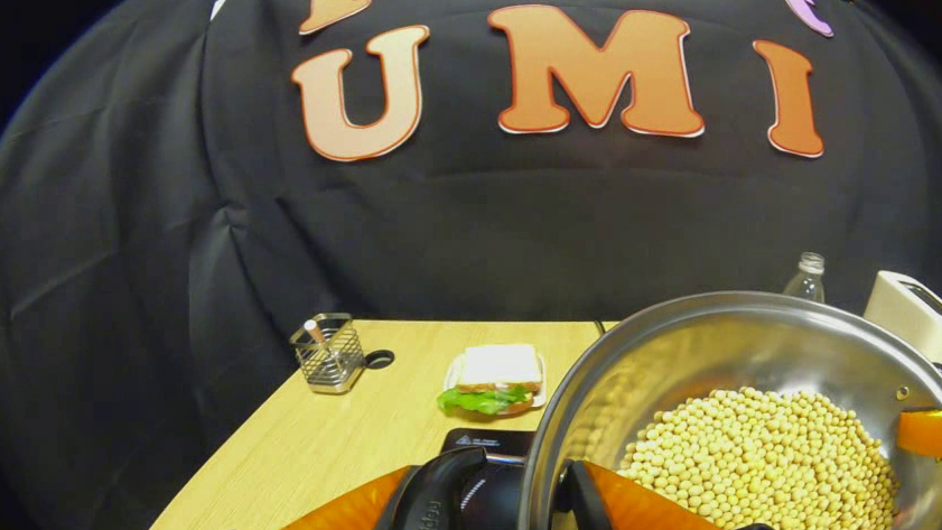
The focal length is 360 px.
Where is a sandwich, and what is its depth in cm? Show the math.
Position in the image: (500, 379)
Edges: (456, 379), (542, 379)
Apparent span = 542 - 456 = 86 px
Physical span ~ 11.3 cm
Distance from the camera = focal length * physical span / apparent span = 360 * 11.3 / 86 = 47.3 cm
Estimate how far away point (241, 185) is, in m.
0.630
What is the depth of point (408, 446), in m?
0.403
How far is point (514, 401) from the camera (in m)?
0.427
